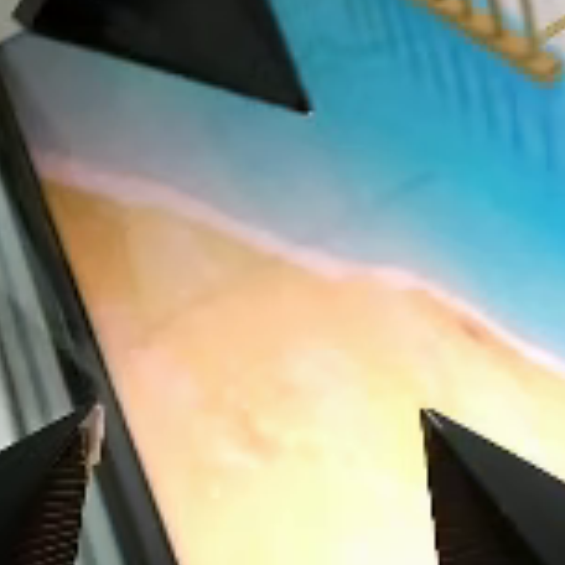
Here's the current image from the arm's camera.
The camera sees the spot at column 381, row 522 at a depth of 456 millimetres.
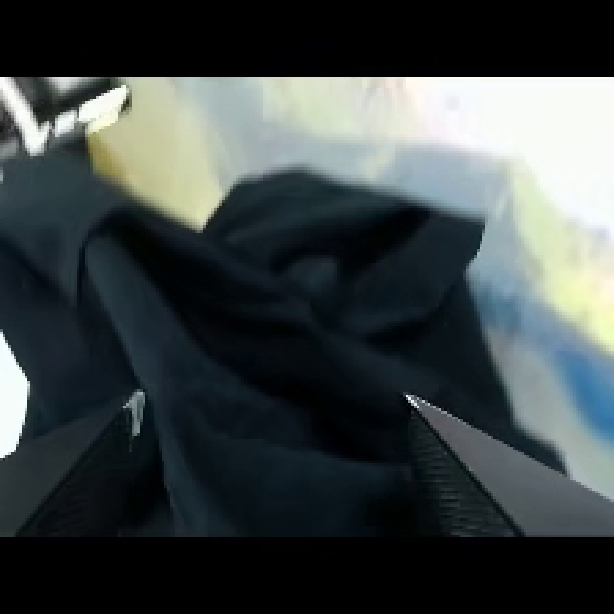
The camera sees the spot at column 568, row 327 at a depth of 358 millimetres.
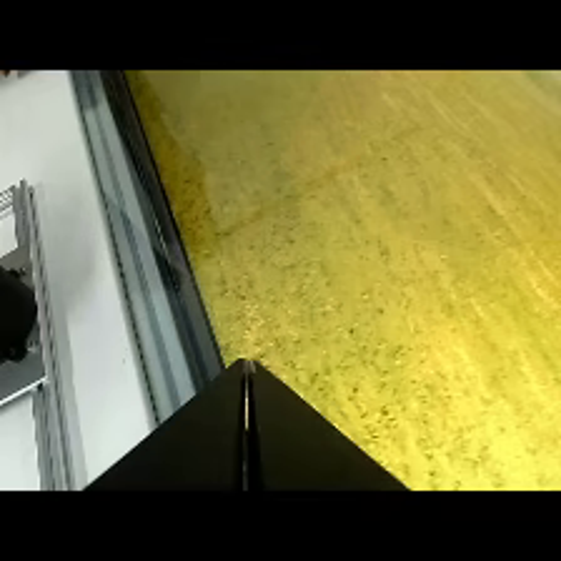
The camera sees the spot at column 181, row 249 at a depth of 587 millimetres.
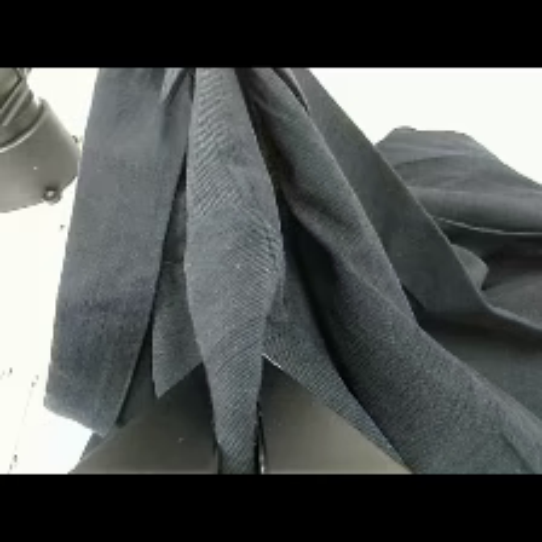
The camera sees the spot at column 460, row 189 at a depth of 393 millimetres.
